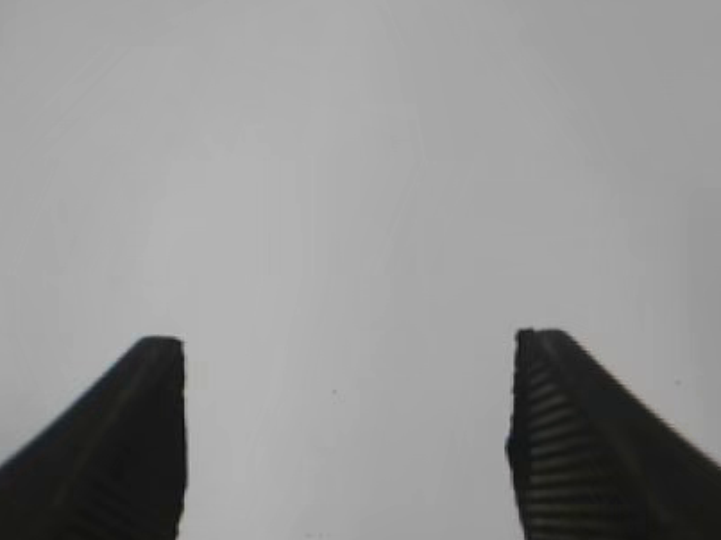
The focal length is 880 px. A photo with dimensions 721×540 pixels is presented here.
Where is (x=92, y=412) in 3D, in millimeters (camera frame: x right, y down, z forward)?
(-29, 15, 96)

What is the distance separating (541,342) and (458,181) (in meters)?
0.325

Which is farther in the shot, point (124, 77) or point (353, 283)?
point (124, 77)

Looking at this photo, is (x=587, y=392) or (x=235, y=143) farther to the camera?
(x=235, y=143)

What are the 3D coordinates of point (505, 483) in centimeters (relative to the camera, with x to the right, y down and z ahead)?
(5.6, 8.3, 34.9)

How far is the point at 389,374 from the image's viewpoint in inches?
14.60

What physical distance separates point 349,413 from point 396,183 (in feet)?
0.407

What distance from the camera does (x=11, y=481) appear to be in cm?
8.4

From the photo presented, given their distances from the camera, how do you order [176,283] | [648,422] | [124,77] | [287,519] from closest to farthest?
[648,422] < [287,519] < [176,283] < [124,77]

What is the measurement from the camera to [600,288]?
0.402m

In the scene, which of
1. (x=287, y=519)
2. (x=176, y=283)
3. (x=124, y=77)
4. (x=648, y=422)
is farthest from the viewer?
(x=124, y=77)

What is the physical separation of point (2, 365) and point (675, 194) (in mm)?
320

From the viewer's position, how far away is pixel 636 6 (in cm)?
51.7

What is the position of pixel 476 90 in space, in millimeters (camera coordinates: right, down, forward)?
(63, -97, 468)

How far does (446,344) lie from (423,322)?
0.014 m

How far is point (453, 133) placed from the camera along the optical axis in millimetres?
449

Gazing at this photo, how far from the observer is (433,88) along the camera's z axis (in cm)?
46.6

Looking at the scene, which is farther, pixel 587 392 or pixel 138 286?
pixel 138 286

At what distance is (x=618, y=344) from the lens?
0.386 meters

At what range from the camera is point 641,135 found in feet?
1.503

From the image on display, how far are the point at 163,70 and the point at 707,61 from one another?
11.94 inches

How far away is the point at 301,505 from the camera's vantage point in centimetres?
33.9

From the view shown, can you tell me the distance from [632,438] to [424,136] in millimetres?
367
